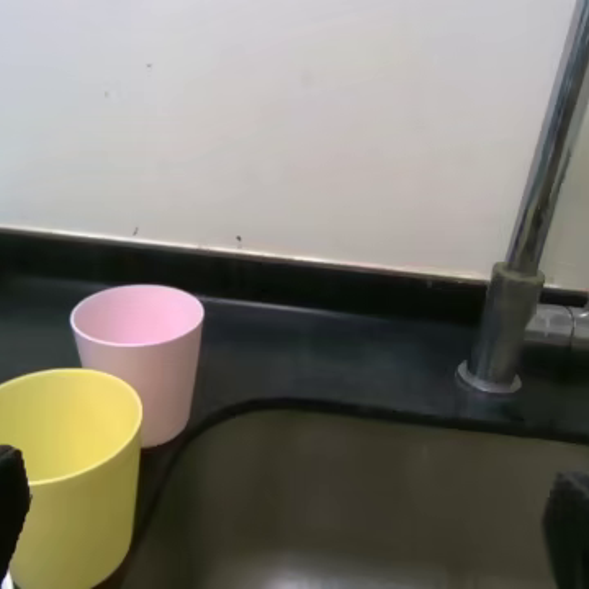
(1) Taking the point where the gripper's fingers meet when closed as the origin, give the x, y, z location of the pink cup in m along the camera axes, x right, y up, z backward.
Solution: (-0.080, -0.002, -0.190)
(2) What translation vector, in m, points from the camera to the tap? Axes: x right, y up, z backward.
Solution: (0.179, 0.039, -0.386)
